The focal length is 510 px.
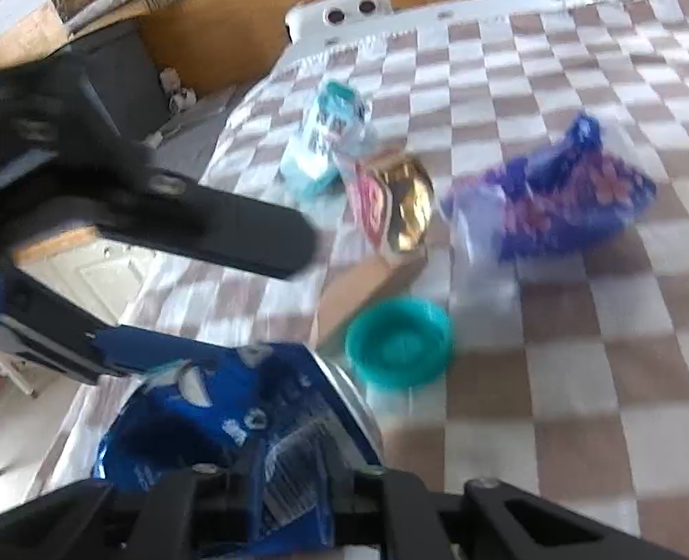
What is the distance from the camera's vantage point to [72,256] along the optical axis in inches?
48.23

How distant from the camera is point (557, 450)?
0.183m

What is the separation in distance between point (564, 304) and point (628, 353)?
43 mm

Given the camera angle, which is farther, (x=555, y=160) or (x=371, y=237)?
(x=371, y=237)

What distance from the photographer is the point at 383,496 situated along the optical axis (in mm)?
88

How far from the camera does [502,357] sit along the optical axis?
22.5 cm

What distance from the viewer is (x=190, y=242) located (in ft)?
0.341

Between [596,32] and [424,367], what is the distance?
18.71 inches

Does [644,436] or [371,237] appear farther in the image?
[371,237]

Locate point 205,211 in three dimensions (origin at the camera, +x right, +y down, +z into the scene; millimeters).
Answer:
(-28, -14, 103)

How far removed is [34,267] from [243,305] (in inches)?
49.40

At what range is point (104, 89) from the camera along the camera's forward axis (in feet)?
3.793

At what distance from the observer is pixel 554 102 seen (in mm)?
388

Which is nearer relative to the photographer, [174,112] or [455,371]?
[455,371]

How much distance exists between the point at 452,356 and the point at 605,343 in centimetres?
7.3

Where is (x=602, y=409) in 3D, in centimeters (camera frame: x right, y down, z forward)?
(10.8, 5.1, 18.9)

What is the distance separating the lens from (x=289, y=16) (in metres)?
0.983
